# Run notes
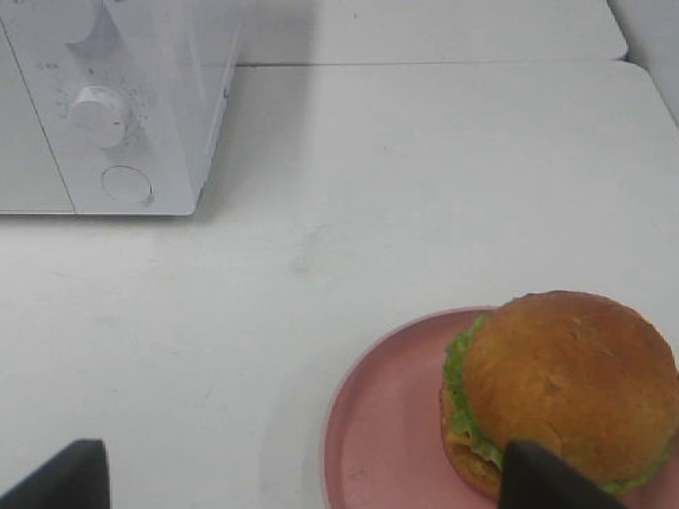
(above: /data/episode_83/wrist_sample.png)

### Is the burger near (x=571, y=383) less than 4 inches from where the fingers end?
no

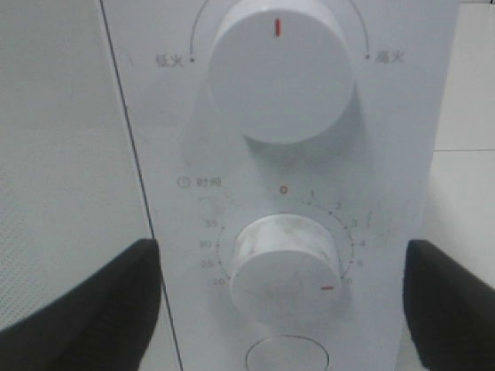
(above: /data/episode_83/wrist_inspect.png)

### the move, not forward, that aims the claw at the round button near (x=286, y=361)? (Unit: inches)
right 0.1 inches and down 3.4 inches

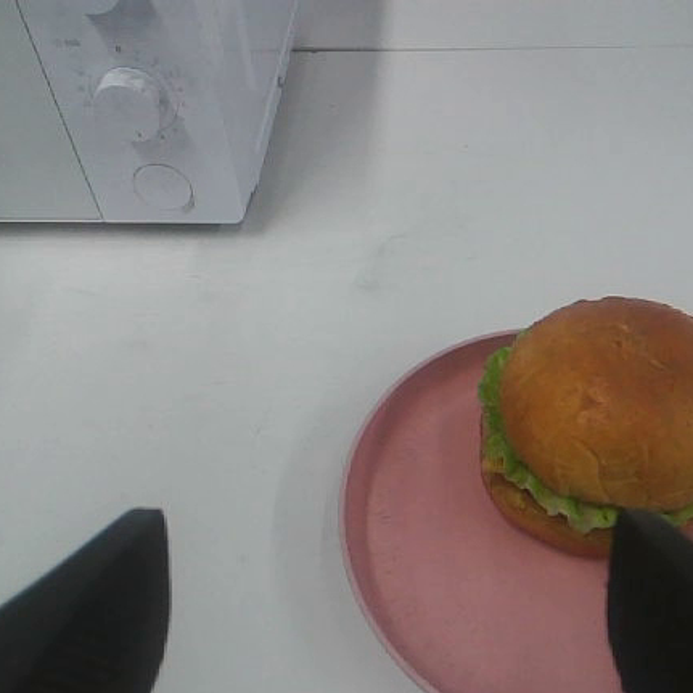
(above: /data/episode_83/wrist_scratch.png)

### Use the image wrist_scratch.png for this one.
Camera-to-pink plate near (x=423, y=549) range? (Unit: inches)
15.0 inches

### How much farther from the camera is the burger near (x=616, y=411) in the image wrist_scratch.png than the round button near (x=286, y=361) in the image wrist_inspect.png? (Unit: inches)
4.1 inches

